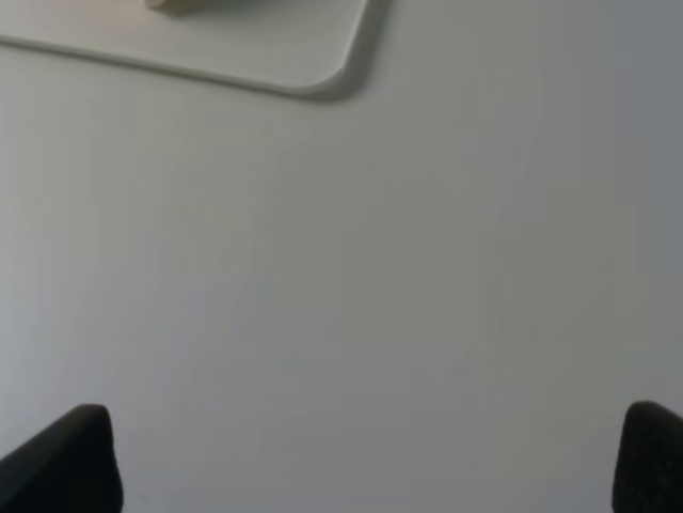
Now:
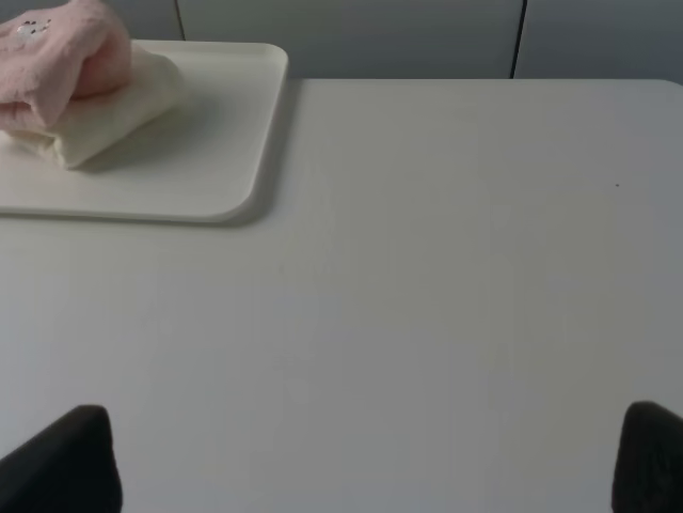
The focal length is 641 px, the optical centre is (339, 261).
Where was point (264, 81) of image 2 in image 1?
out of view
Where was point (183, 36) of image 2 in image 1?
out of view
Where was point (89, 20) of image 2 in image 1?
out of view
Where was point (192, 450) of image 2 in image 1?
[256, 351]
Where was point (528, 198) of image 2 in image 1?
[668, 107]
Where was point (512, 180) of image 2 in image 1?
[653, 80]
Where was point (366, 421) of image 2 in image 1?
[438, 349]
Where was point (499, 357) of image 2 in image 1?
[597, 300]
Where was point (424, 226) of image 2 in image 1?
[536, 127]
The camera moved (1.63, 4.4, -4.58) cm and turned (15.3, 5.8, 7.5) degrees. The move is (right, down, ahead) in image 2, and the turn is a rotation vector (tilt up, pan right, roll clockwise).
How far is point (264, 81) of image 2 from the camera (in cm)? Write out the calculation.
Same point in image 1: out of view, so can't triangulate
Estimated depth ≈ 64.9 cm
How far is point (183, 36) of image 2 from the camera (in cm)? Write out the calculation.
Same point in image 1: out of view, so can't triangulate
Estimated depth ≈ 75.5 cm
